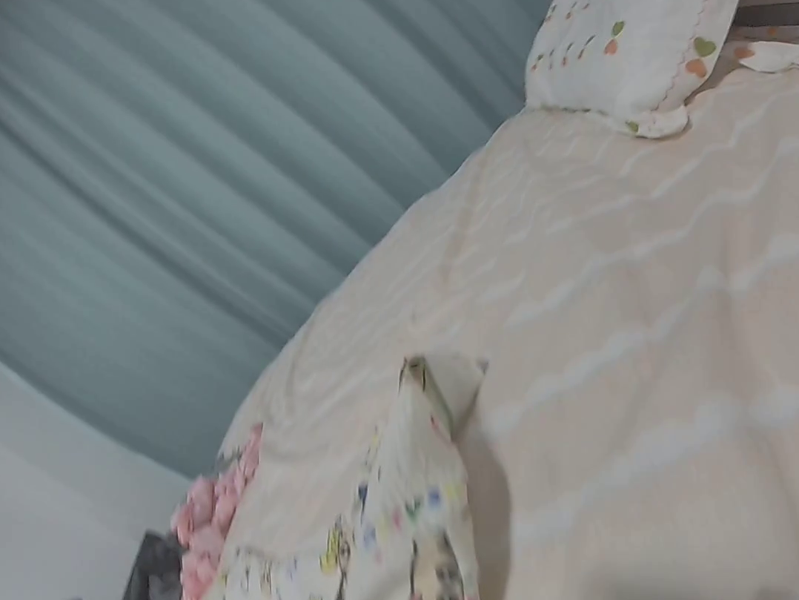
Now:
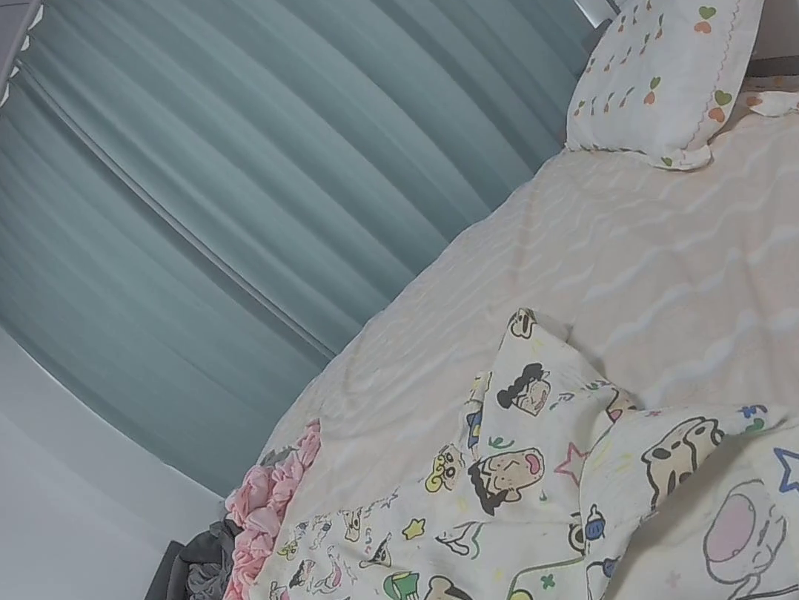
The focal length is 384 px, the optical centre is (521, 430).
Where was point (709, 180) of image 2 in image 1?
[685, 153]
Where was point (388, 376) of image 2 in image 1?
[322, 383]
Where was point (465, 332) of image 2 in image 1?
[391, 342]
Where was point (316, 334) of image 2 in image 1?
[274, 317]
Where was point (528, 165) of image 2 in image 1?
[489, 127]
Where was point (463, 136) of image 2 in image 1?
[419, 98]
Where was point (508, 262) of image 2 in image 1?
[446, 250]
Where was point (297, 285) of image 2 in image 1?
[250, 266]
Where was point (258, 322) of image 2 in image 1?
[213, 307]
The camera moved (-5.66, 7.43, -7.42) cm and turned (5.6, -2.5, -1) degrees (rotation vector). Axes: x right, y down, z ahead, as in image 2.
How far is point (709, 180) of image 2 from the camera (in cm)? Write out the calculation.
Same point in image 1: (685, 153)
Lens distortion: too large to triangulate
Depth ≈ 36.3 cm
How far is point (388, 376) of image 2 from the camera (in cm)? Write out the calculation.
Same point in image 1: (322, 383)
Lens distortion: too large to triangulate
Depth ≈ 68.4 cm
